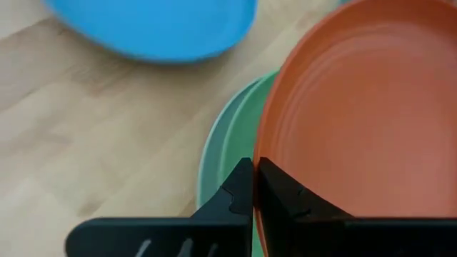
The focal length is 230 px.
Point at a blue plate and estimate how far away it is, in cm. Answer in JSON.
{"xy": [166, 31], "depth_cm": 21.4}
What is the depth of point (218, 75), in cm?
22.9
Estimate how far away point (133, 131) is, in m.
0.179
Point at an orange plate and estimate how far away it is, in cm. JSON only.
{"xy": [358, 128], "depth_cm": 12.4}
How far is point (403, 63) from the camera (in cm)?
12.8
